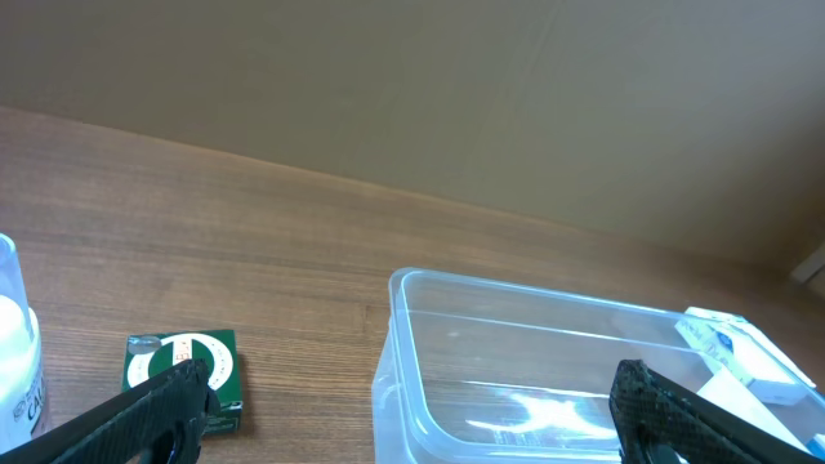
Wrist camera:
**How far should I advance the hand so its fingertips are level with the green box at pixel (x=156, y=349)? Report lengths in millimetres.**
126mm

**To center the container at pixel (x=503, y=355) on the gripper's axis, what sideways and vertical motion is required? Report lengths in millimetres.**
right 73mm, then down 166mm

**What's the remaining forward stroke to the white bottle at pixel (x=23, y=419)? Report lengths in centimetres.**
3.7cm

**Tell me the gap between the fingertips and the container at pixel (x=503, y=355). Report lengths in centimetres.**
26.2cm

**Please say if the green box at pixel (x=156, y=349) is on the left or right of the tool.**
left

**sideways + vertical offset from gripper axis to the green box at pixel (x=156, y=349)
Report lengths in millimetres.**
left 158mm, then down 105mm

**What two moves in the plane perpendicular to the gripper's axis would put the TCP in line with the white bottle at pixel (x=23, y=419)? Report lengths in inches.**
left 5.7in, then down 2.3in

